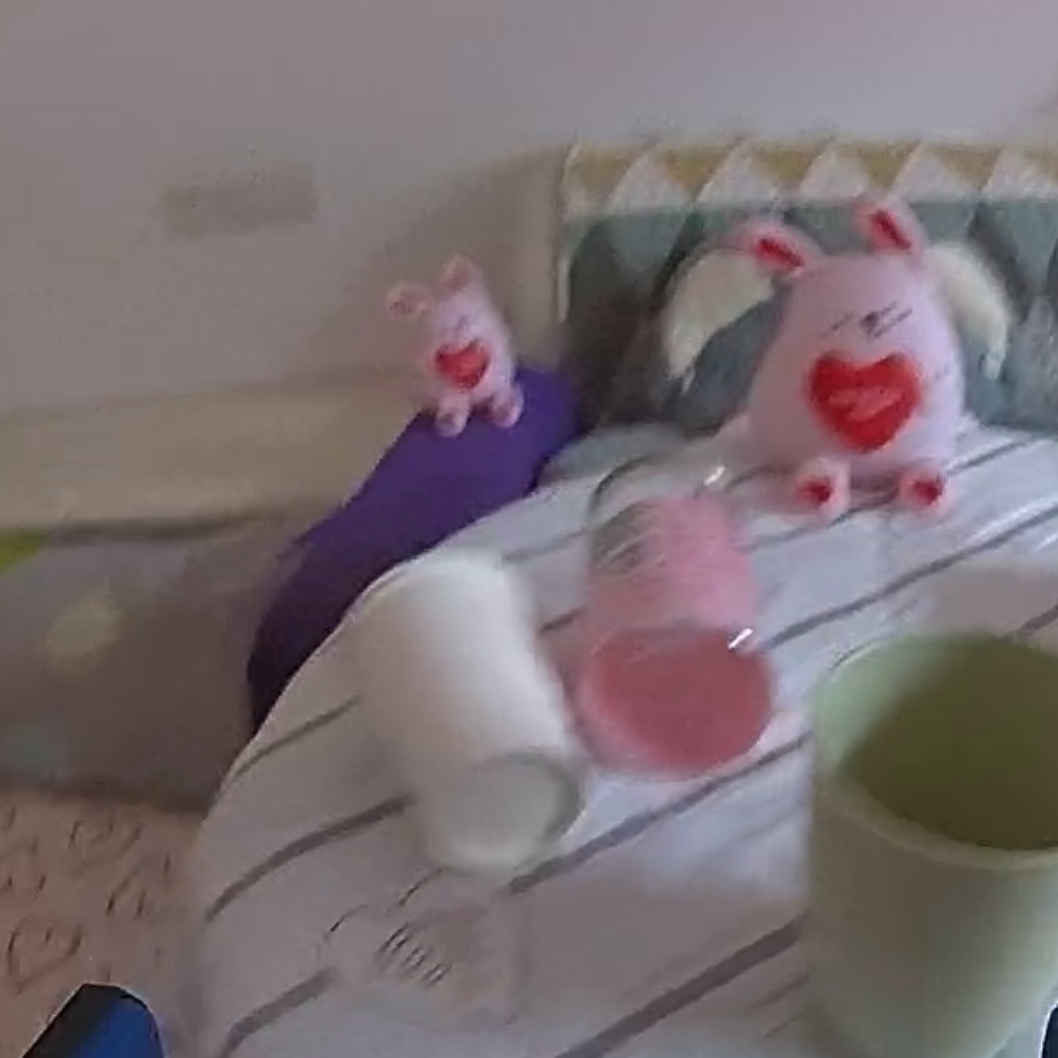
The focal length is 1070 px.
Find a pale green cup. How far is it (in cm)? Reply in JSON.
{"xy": [979, 776], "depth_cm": 25.7}
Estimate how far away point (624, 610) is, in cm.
35.5
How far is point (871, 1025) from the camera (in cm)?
25.4
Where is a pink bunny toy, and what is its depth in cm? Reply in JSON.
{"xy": [863, 378], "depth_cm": 50.4}
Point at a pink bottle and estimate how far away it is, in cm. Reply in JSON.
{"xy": [670, 683], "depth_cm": 35.6}
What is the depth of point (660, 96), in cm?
120.2
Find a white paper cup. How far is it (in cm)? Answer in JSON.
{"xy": [468, 707], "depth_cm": 33.2}
